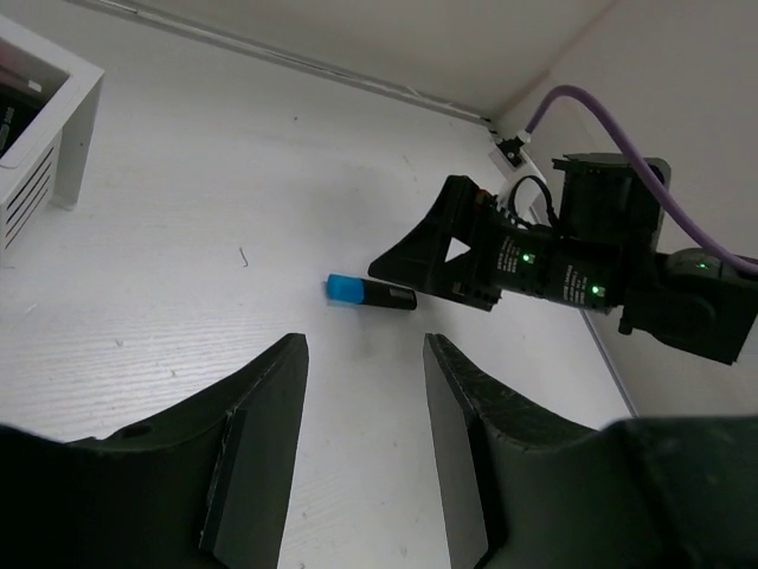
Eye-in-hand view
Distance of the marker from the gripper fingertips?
28.9 cm
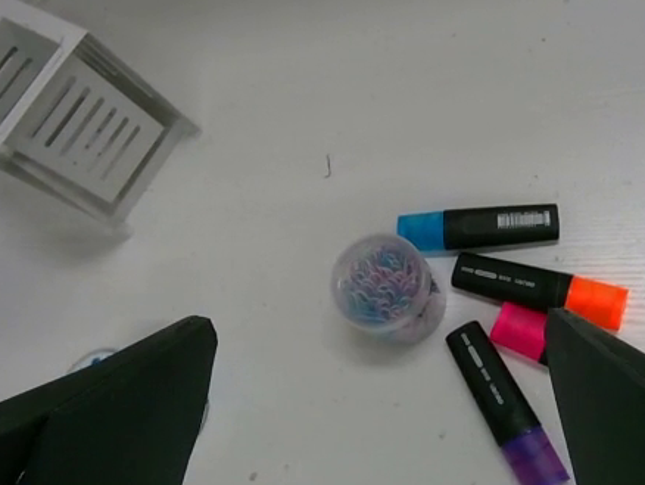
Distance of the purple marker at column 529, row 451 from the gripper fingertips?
21.0 cm
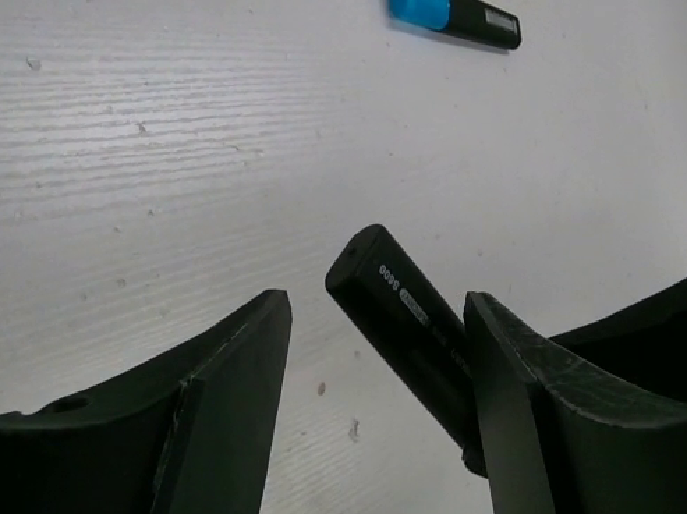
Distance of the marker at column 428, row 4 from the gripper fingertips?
21.5 cm
